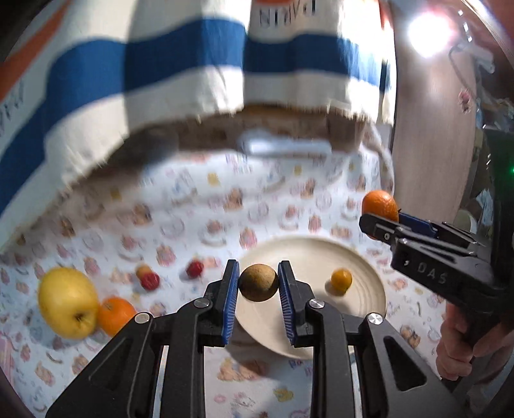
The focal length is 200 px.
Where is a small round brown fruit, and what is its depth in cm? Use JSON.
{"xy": [258, 282], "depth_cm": 10.5}
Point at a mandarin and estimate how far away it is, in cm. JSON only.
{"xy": [116, 315], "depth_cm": 14.6}
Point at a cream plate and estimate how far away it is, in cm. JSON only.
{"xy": [366, 277], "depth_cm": 23.3}
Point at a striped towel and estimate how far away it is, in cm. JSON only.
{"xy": [161, 74], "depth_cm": 14.6}
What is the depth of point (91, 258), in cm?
21.9
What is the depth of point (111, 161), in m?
0.21
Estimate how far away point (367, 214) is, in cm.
15.3
